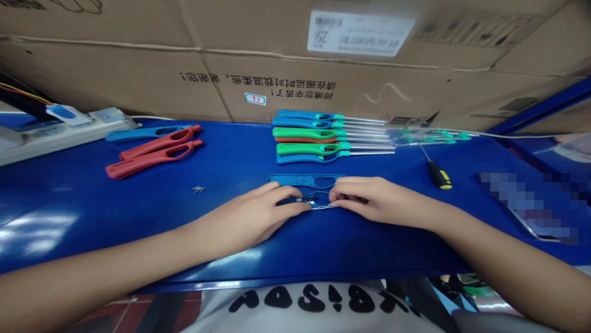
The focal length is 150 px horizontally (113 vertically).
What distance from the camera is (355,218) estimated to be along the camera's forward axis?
0.224 meters

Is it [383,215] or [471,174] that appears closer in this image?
[383,215]

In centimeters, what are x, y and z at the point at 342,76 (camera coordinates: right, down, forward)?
(7.8, -22.0, 27.4)

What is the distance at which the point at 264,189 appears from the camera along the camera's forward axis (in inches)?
7.74

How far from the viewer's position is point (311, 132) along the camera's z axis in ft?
0.959

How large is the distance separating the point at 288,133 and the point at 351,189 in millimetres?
173

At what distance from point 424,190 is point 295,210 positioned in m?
0.263

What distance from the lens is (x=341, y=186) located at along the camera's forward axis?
8.15 inches

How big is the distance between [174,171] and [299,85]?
31.9 centimetres

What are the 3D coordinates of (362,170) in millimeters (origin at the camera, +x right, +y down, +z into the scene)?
(128, 10, 305)

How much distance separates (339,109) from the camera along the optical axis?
1.148 feet

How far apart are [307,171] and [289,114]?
17.6 centimetres

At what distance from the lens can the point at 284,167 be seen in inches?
11.58

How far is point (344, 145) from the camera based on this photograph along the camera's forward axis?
317 millimetres

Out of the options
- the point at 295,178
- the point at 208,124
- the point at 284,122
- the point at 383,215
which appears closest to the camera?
the point at 383,215

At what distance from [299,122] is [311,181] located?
166mm

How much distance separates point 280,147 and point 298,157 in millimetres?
45

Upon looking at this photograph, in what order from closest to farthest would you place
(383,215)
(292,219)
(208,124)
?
(383,215)
(292,219)
(208,124)

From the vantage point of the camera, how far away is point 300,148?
290mm

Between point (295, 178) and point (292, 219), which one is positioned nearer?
point (292, 219)

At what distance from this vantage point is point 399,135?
14.97 inches

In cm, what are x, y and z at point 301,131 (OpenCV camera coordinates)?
(0.3, -9.0, 28.7)

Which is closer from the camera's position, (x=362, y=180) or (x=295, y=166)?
(x=362, y=180)
